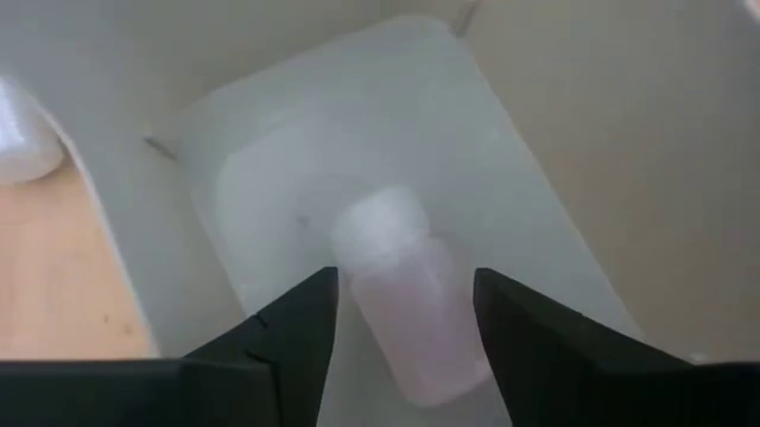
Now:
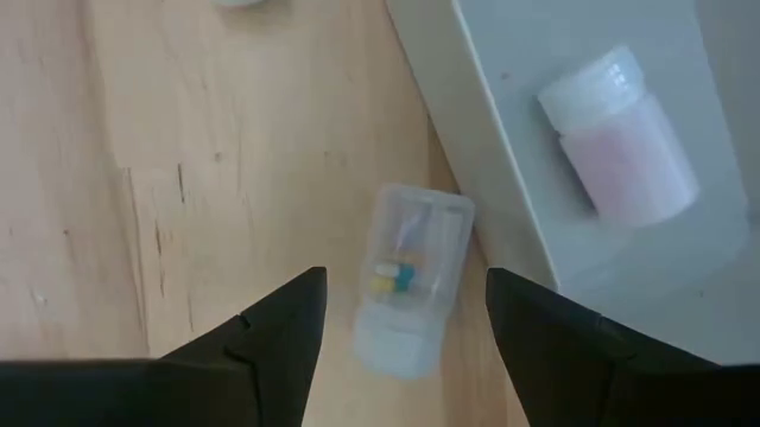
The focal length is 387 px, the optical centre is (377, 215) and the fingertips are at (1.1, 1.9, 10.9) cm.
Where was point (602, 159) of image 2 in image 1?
[388, 307]
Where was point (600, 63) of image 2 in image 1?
[377, 195]
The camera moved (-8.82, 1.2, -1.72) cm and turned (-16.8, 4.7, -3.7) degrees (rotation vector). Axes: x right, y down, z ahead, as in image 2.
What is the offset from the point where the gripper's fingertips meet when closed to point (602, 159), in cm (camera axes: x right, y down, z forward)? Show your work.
Match in image 1: (388, 307)
Lens distortion: small
With the camera's turn undone = (388, 307) rotated by (16.8, -4.7, 3.7) degrees = (354, 191)
Shift in x = 354 - 602 = -248 px
Pixels from centre = 354 - 377 = -23 px
Depth = (focal length × move right - pixels from centre × move ahead) / shift = (387 × (-8.82) - (-23) × (-1.72)) / (-248) = (-3413.34 - 39.56) / (-248) = -3452.9 / (-248) = 13.9 cm
Right of the camera = (x - centre x) × depth / focal length = (602 - 377) × 13.9 / 387 = 8.1 cm
Down from the camera = (y - centre y) × depth / focal length = (159 - 215) × 13.9 / 387 = -2.0 cm
Offset = (right, down, depth) - fingertips = (8.1, -2.0, 13.9) - (1.1, 1.9, 10.9) = (7.0, -3.9, 3.0) cm
Between the fingers? no
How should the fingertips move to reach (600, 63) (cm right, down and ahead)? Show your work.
Match in image 1: (377, 195)
Lens distortion: small
With the camera's turn undone = (377, 195) rotated by (16.8, -4.7, 3.7) degrees = (349, 75)
Shift in x = 349 - 600 = -251 px
Pixels from centre = 349 - 377 = -28 px
Depth = (focal length × move right - pixels from centre × move ahead) / shift = (387 × (-8.82) - (-28) × (-1.72)) / (-251) = (-3413.34 - 48.16) / (-251) = -3461.5 / (-251) = 13.8 cm
Right of the camera ≈ 8.1 cm
Down from the camera ≈ -5.5 cm
Offset = (right, down, depth) - fingertips = (8.1, -5.5, 13.8) - (1.1, 1.9, 10.9) = (7.0, -7.4, 2.9) cm
Between the fingers? no
